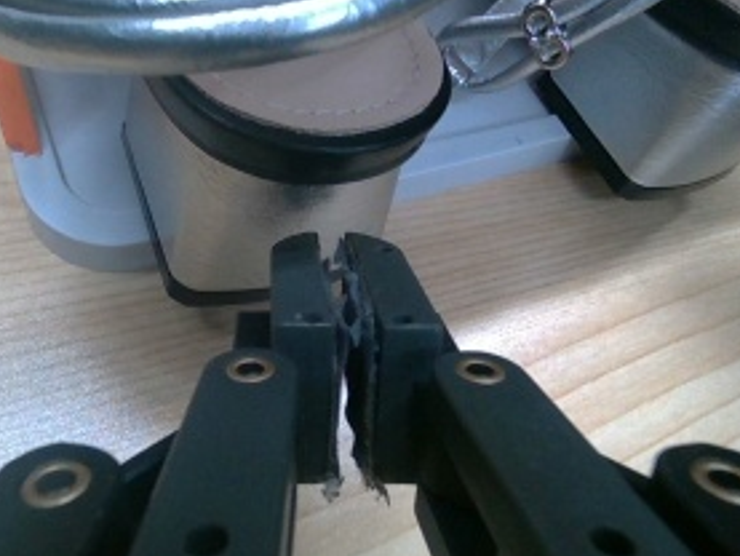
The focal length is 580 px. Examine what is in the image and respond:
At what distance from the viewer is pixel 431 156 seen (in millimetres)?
164

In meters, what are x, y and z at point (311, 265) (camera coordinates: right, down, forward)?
(-0.009, -0.002, 0.090)

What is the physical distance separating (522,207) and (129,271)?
11.5 centimetres

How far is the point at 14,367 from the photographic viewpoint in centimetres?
11.3

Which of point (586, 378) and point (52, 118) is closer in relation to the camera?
point (52, 118)

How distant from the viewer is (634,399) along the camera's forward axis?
16.2 centimetres

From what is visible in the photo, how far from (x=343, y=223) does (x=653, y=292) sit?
119mm

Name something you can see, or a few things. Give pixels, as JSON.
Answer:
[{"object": "glossy silver strap", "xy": [196, 12]}]

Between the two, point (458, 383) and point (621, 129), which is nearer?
point (458, 383)

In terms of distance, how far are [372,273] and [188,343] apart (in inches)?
2.37

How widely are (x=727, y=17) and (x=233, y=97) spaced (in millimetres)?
119

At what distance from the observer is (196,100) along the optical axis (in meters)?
0.085

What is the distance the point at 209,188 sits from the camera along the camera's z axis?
9.8 centimetres

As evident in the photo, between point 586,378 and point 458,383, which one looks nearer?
point 458,383

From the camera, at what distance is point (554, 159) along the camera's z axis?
0.193 m

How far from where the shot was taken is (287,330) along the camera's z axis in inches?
2.92

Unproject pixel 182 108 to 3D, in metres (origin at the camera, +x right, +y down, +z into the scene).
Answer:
(-0.029, -0.026, 0.088)

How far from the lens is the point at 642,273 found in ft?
0.607
